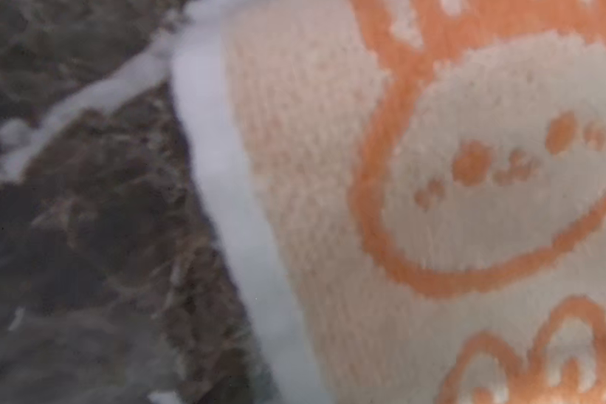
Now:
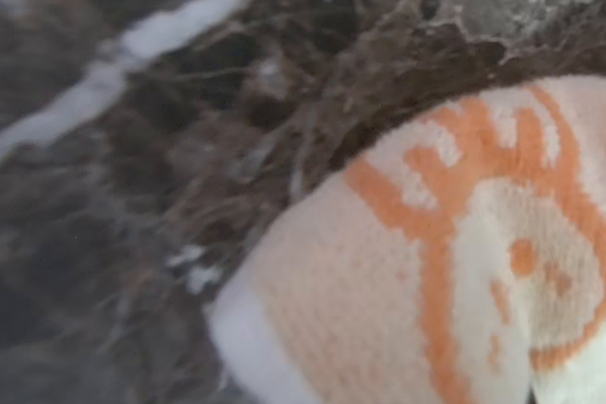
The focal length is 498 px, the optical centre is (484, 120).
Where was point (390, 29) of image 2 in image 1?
hidden
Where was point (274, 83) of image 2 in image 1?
hidden
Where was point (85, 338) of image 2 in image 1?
[139, 305]
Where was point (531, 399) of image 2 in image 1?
moved
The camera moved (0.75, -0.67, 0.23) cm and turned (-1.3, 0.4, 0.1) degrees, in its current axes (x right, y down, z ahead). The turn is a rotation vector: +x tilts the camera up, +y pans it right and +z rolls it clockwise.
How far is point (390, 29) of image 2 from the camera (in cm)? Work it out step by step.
Same point in image 1: hidden, so can't triangulate
Estimated depth ≈ 8.7 cm
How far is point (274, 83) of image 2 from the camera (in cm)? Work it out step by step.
Same point in image 1: hidden, so can't triangulate
Estimated depth ≈ 8.5 cm
